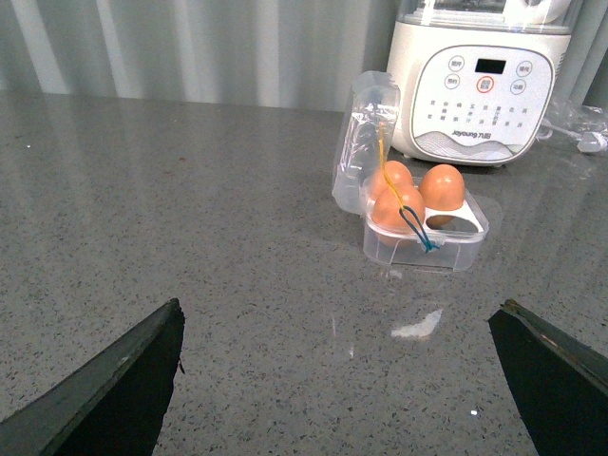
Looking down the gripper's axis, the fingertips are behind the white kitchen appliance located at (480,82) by 394 millimeters.
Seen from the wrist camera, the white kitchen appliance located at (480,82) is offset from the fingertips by 199 millimeters to the right.
